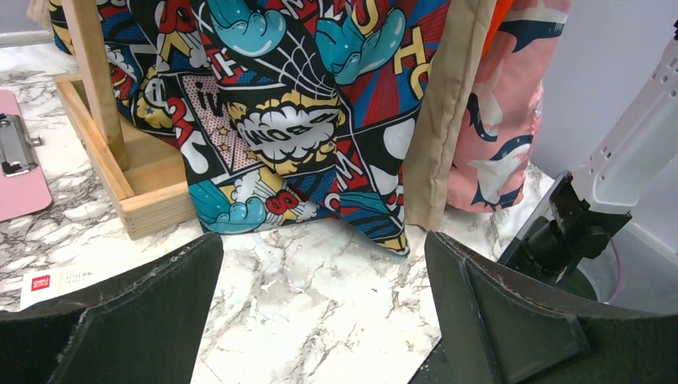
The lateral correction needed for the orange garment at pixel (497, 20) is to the right.
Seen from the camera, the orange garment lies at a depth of three hundred seventy-three millimetres.
